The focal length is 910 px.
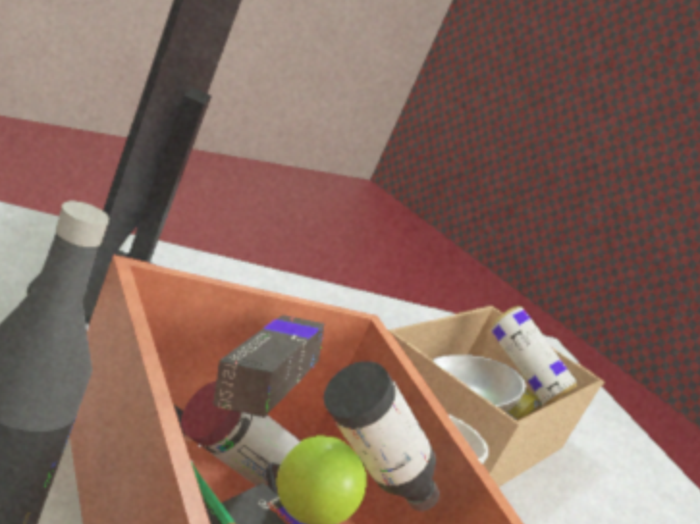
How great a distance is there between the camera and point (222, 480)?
90.0 cm

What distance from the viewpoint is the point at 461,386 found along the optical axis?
3.489ft

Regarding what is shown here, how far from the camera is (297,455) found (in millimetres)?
727

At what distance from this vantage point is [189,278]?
88.9 cm

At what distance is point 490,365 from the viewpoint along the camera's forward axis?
123.1 centimetres

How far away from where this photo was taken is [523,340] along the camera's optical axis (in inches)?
47.97

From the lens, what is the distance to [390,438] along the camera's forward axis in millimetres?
708

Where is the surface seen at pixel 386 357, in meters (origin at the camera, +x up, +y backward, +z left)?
(-0.102, -0.945, -0.039)

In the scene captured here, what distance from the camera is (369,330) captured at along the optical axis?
3.241 feet

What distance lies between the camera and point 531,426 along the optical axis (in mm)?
1078
